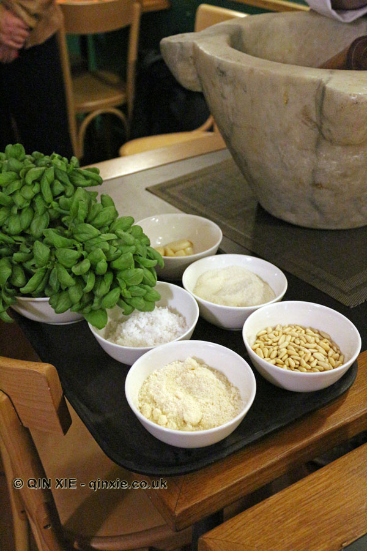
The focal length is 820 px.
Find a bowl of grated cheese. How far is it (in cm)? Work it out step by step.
Location: (191, 392)
Opposite edges: (125, 392), (255, 390)
Size in pixels = √((255 - 125)² + (392 - 390)²) = 130 px
Real size ≈ 12.1 cm
Distance from the camera = focal length × real size / size in pixels = 820 × 12.1 / 130 = 76.3 cm
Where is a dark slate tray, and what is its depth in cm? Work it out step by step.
Location: (119, 420)
Opposite edges: (41, 359), (342, 393)
Size in pixels = √((342 - 41)² + (393 - 359)²) = 303 px
Real size ≈ 28.8 cm
Distance from the camera = focal length × real size / size in pixels = 820 × 28.8 / 303 = 77.9 cm
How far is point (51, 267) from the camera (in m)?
0.80
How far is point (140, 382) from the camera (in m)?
0.77
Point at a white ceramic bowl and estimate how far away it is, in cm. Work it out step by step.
Location: (204, 356)
Opposite edges: (125, 390), (255, 383)
Size in pixels = √((255 - 125)² + (390 - 383)²) = 130 px
Real size ≈ 12.3 cm
Distance from the camera = focal length × real size / size in pixels = 820 × 12.3 / 130 = 77.6 cm
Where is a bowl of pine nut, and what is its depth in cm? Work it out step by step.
Location: (301, 344)
Opposite edges: (242, 335), (358, 353)
Size in pixels = √((358 - 242)² + (353 - 335)²) = 117 px
Real size ≈ 11.6 cm
Distance from the camera = focal length × real size / size in pixels = 820 × 11.6 / 117 = 81.3 cm
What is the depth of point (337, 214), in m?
1.03
